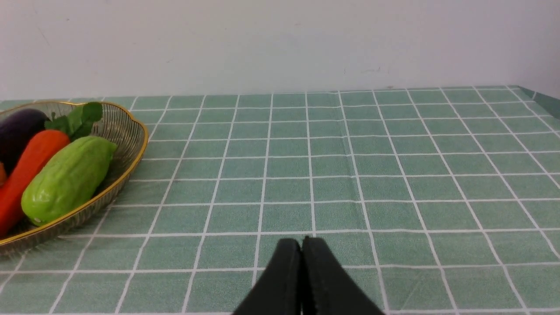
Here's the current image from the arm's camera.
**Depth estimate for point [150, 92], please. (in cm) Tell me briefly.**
It's 57.0 cm away.

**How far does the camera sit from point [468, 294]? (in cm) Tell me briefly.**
Depth: 29.0 cm.

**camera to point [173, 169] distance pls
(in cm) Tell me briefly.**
Depth: 42.4 cm.

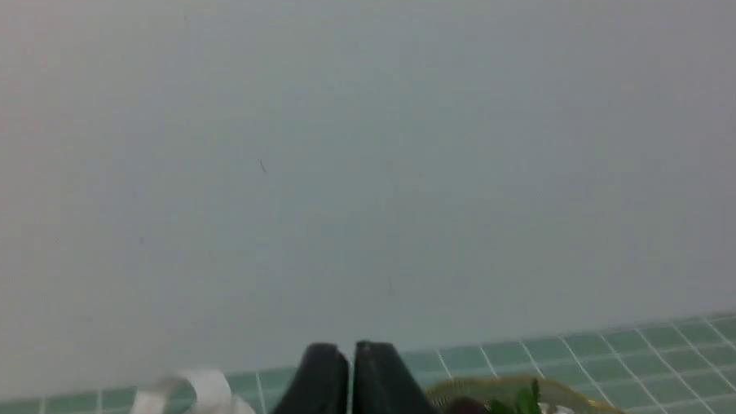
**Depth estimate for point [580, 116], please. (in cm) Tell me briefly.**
It's 65.5 cm away.

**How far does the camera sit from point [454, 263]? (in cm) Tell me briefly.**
Depth: 70.8 cm.

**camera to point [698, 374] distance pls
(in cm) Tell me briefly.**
Depth: 78.8 cm.

